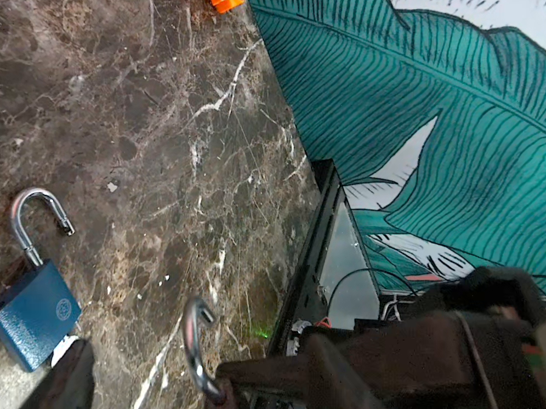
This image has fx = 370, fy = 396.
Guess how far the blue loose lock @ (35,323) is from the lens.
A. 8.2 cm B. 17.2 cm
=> B
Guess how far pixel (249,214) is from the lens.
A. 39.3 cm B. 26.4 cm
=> A
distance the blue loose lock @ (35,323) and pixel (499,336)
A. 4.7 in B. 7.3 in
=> B
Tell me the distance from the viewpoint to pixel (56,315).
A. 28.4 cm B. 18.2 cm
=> B
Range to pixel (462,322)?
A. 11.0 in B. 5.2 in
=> B
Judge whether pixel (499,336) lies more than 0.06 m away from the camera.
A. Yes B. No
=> A
